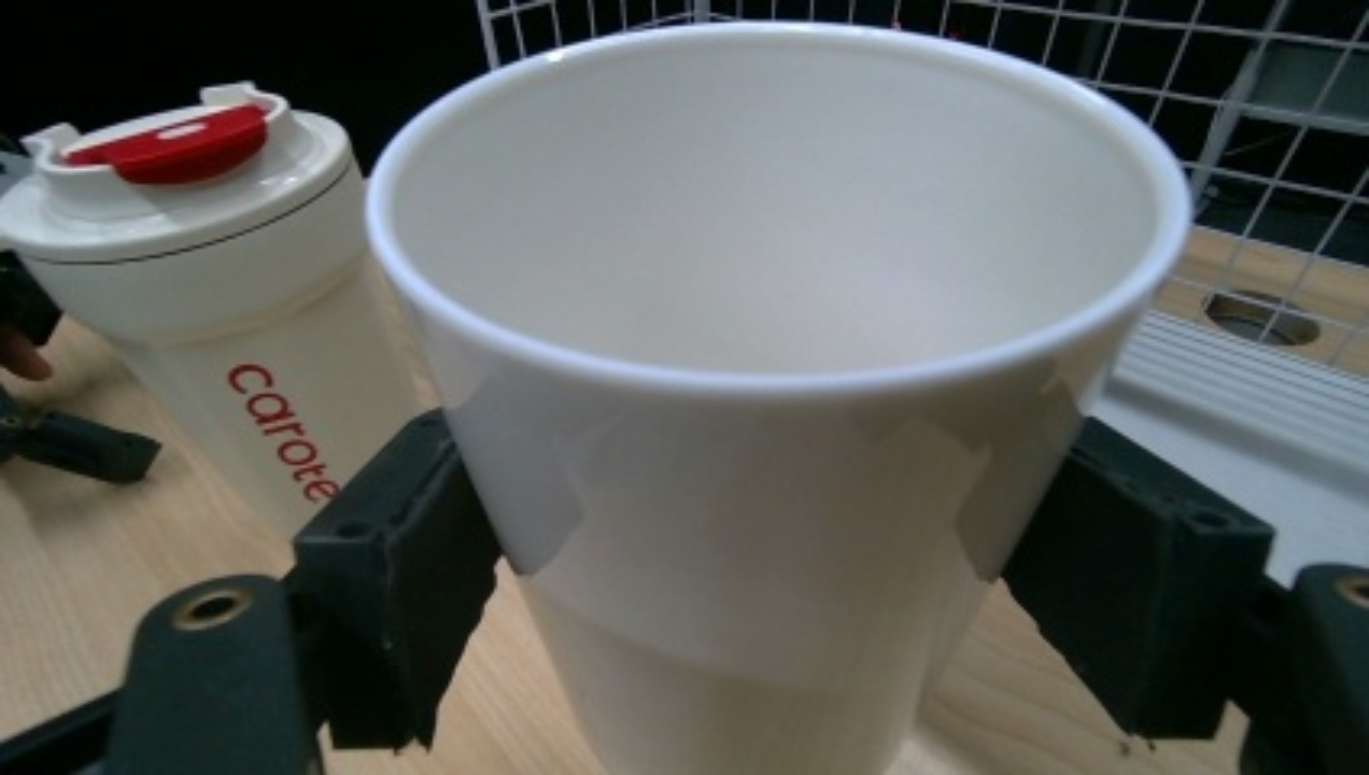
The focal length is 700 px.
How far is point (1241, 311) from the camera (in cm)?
35.9
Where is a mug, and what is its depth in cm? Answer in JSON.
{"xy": [227, 276], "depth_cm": 18.7}
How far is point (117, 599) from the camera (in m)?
0.26
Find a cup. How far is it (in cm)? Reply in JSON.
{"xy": [776, 405], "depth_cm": 4.5}
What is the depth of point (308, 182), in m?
0.19
